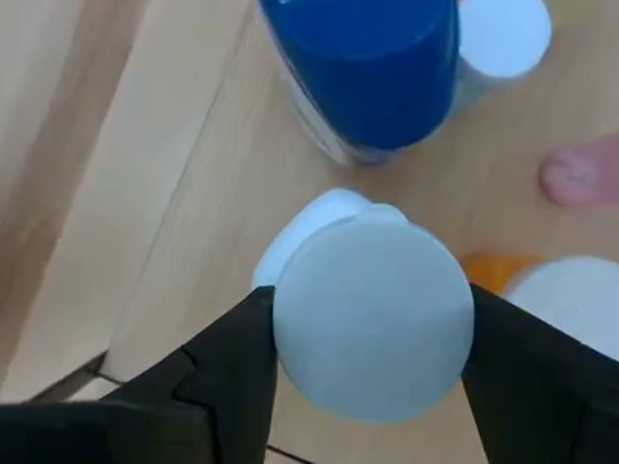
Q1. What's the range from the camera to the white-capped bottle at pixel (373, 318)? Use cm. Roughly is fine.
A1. 9cm

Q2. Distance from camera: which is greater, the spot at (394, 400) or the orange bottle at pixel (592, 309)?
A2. the orange bottle at pixel (592, 309)

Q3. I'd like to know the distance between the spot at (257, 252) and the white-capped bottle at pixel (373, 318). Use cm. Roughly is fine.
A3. 10cm

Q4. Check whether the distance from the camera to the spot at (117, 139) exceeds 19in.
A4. no

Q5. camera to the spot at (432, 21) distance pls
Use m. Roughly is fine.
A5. 0.10m

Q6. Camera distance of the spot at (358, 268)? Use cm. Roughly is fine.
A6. 9cm

